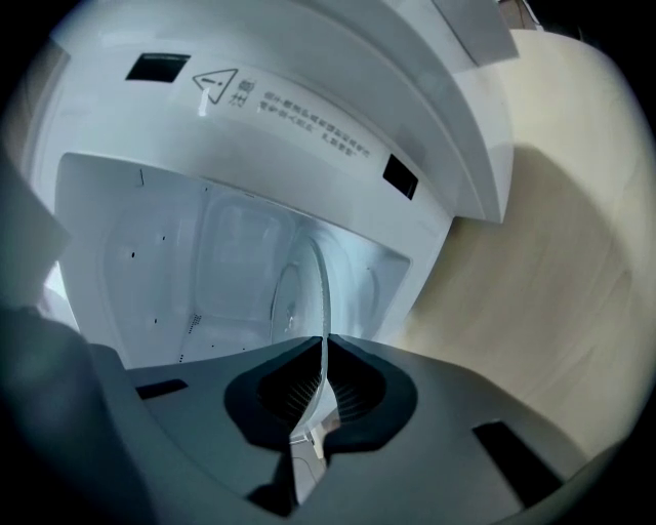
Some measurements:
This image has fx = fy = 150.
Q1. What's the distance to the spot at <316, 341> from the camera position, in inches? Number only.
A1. 3.8

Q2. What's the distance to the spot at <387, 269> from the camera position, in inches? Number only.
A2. 4.2

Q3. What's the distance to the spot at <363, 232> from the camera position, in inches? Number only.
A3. 2.5

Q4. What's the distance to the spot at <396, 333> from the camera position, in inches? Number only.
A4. 4.4

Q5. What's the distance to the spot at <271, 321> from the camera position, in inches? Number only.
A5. 13.1

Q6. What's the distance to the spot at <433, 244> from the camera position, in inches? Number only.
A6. 3.5

